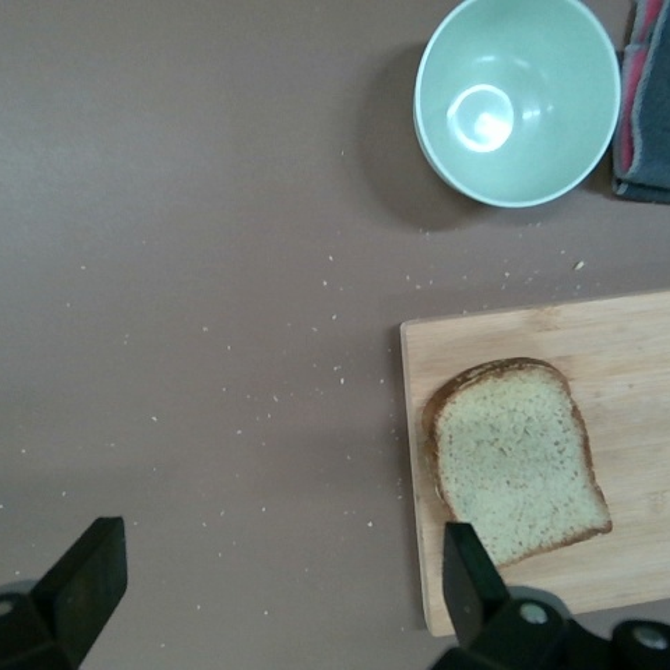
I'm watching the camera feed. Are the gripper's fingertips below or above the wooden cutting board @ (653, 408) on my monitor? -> The gripper's fingertips appear below the wooden cutting board @ (653, 408) in the picture.
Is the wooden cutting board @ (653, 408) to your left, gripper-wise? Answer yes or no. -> No
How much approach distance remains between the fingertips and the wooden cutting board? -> The wooden cutting board: 8.6 inches.
